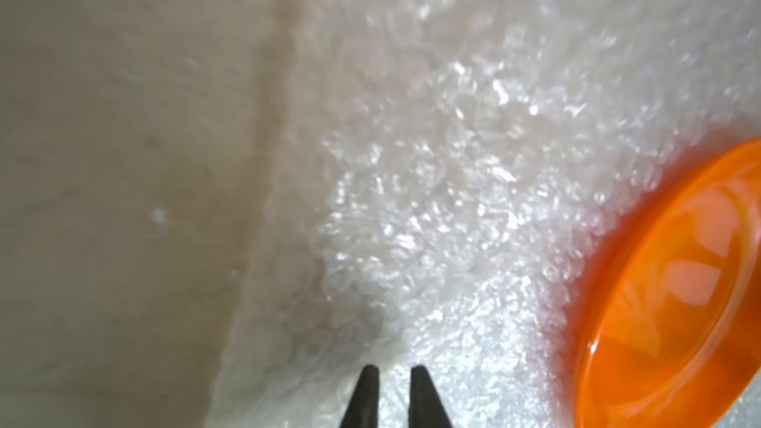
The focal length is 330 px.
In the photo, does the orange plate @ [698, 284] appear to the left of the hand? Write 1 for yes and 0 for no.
0
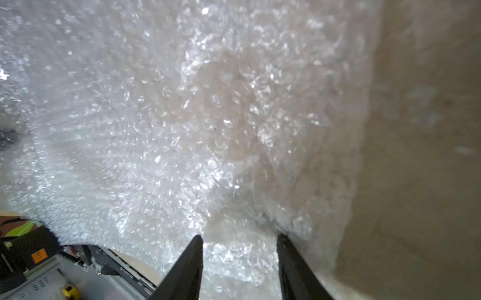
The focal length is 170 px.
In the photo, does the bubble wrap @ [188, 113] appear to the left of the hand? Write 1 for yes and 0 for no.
1
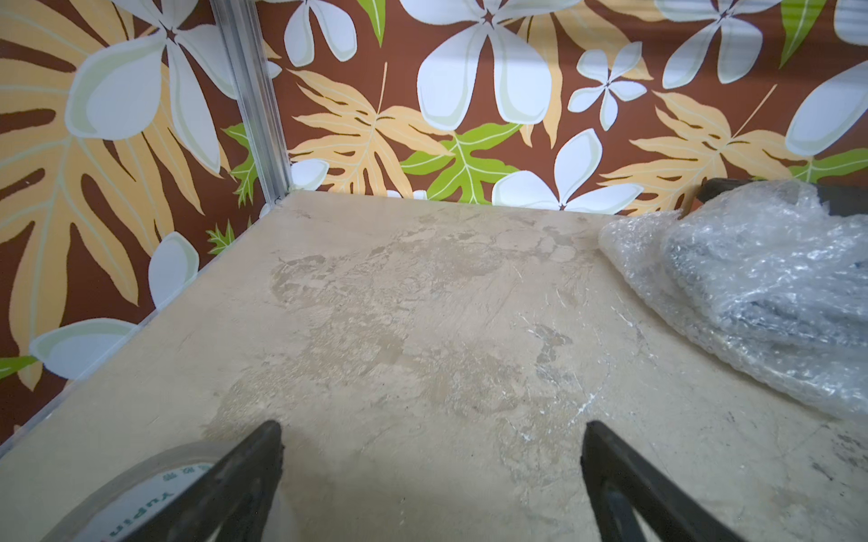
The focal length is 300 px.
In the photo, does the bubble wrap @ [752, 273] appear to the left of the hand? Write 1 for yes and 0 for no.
0
